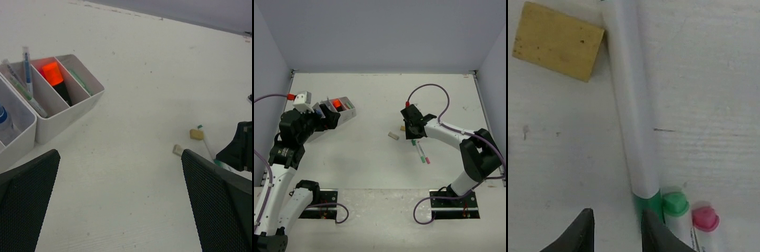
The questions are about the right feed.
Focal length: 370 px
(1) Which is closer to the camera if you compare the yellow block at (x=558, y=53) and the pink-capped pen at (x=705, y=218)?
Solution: The yellow block
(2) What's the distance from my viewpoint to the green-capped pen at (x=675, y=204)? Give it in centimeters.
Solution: 17.3 cm
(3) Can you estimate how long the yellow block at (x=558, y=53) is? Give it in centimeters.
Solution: 3.2 cm
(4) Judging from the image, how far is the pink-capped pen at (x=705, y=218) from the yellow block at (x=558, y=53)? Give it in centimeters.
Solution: 10.0 cm
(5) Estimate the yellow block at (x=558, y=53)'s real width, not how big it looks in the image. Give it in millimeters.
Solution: 22 mm
